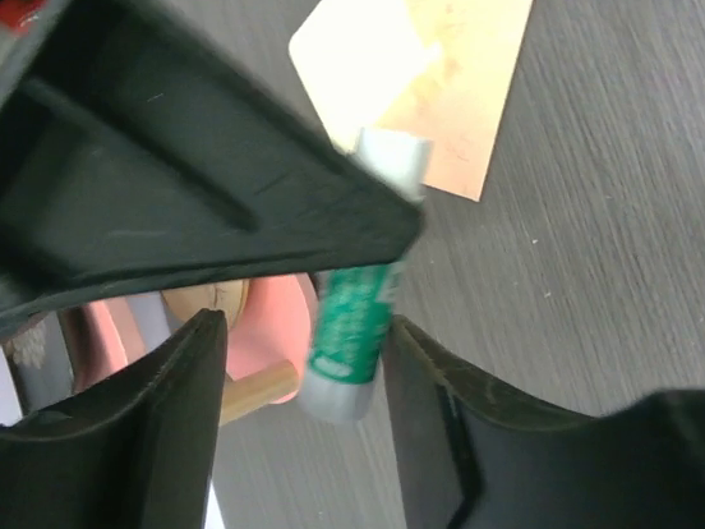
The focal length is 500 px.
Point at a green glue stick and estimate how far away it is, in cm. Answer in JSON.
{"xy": [335, 394], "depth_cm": 12.3}
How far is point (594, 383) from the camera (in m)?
0.304
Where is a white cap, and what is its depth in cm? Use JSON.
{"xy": [395, 157], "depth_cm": 11.1}
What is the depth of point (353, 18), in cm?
38.0
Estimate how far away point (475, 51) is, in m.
0.317
